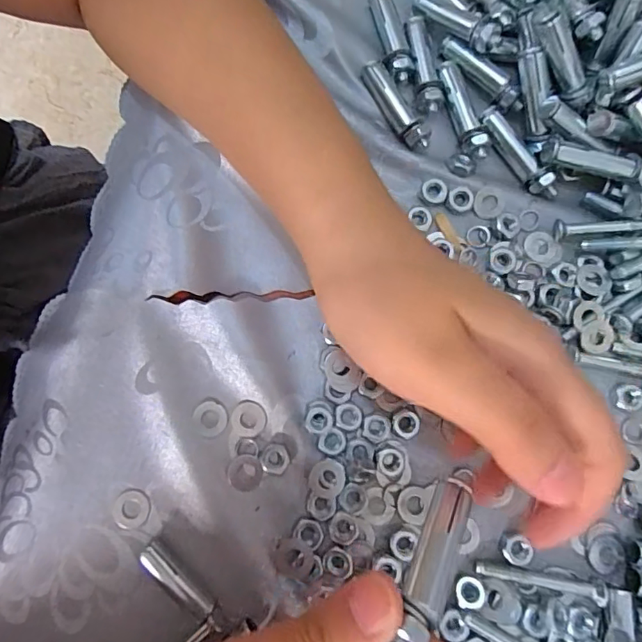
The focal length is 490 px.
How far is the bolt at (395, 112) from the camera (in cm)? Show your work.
Edges: (365, 65), (424, 149)
Real size ≈ 5.4 cm
Apparent size = √((424 − 365)² + (149 − 65)²) = 103 px
Distance from the camera = focal length × real size ÷ apparent size = 490 × 5.4 ÷ 103 = 25.7 cm
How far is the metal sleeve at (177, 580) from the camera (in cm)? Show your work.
Edges: (144, 548), (209, 617)
Real size ≈ 4.2 cm
Apparent size = √((209 − 144)² + (617 − 548)²) = 95 px
Distance from the camera = focal length × real size ÷ apparent size = 490 × 4.2 ÷ 95 = 21.7 cm
